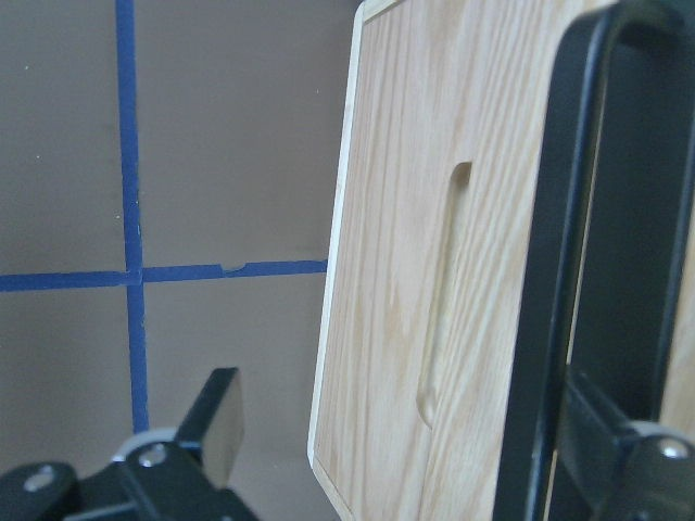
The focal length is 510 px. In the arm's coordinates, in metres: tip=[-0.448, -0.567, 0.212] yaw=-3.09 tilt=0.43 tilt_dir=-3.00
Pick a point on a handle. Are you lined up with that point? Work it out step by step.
Handle: at (641, 24)
Spot straight below the gripper: (251, 269)
Error right in the picture ≈ 0.051 m
Error up in the picture ≈ 0.100 m
Picture right, in the arm's axes = (cos(yaw), sin(yaw)) = (cos(-3.09), sin(-3.09)) = (-0.999, -0.052)
Picture up, in the arm's axes = (-sin(yaw), cos(yaw)) = (0.052, -0.999)
Move = error right × picture right + error up × picture up = 0.051 × (-0.999, -0.052) + 0.100 × (0.052, -0.999) = (-0.046, -0.103) m
Goal = tip + move = (-0.448, -0.567) + (-0.046, -0.103) = (-0.494, -0.670) m
Distance to move = √((-0.046)² + (-0.103)²) = 0.113 m
Lined up (within 0.02 m)? 0.113 ≥ 0.02, so no
